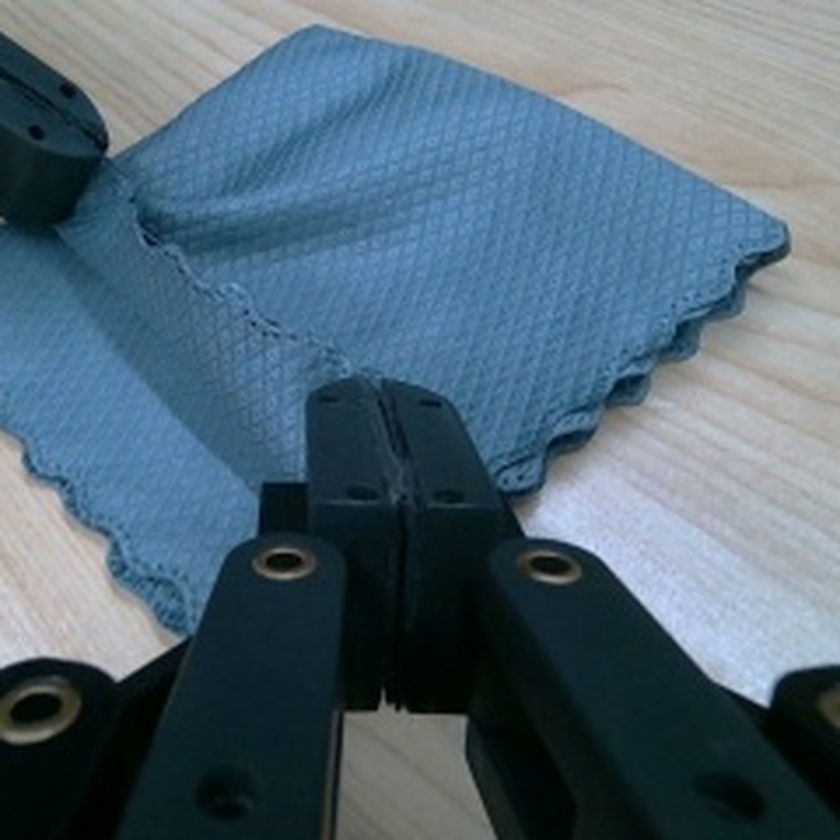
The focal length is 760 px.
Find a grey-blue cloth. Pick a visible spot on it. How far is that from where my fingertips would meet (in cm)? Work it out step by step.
Where the fingertips would meet: at (370, 464), depth ≈ 11.2 cm
Grey-blue cloth: at (379, 218), depth ≈ 14.1 cm
Forward = object depth − fingertip depth = 14.1 − 11.2 = 2.9 cm
Right of the fingertips ≈ 0.4 cm
Down from the fingertips ≈ -4.4 cm
Total distance = √(forward² + right² + down²) = √(2.9² + 0.4² + (-4.4)²) = 5.3 cm
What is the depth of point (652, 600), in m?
0.110
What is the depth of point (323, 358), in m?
0.116
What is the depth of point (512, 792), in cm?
6.5
